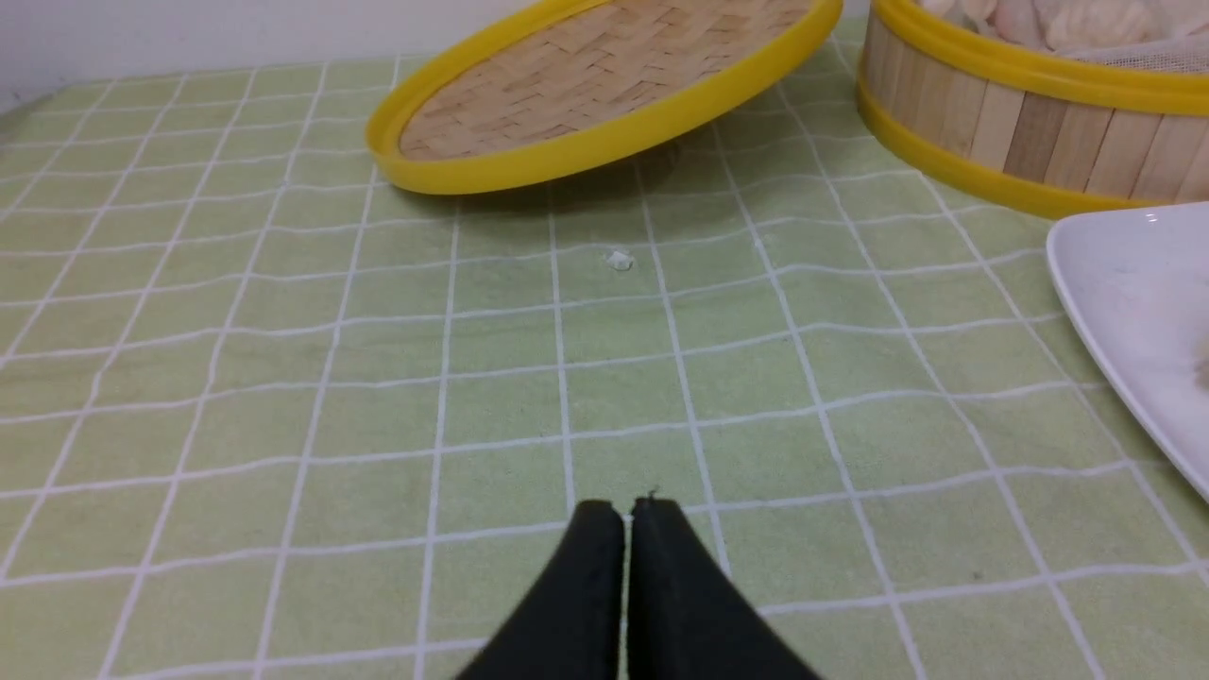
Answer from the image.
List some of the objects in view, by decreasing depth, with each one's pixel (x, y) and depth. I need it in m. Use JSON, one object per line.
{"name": "round wooden basket", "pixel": [553, 89], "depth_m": 0.508}
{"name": "round wooden basket", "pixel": [1016, 127], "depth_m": 0.388}
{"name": "white plate", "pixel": [1133, 284], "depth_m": 0.349}

